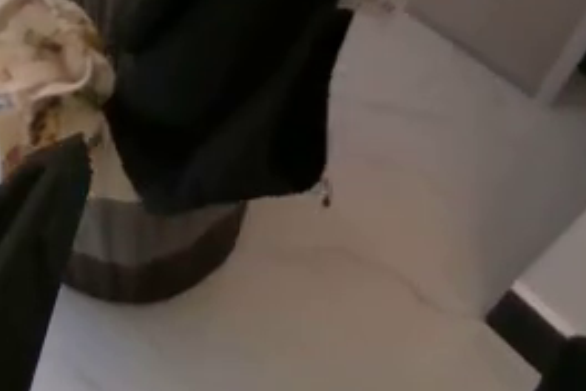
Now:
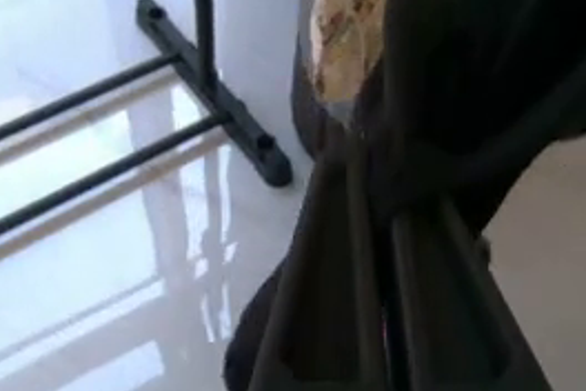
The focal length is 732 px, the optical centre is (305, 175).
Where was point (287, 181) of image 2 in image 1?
hidden
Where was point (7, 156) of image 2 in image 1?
out of view
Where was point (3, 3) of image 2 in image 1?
out of view
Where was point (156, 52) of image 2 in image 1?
out of view
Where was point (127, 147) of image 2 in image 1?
out of view
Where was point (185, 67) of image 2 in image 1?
out of view
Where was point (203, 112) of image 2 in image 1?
out of view
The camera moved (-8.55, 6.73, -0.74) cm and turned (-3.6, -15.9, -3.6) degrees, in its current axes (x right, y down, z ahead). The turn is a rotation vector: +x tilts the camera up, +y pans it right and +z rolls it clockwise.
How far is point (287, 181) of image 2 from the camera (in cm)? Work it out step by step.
In image 1: hidden, so can't triangulate
Estimated depth ≈ 102.2 cm
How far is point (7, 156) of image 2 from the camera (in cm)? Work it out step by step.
In image 1: out of view, so can't triangulate
Estimated depth ≈ 101.2 cm
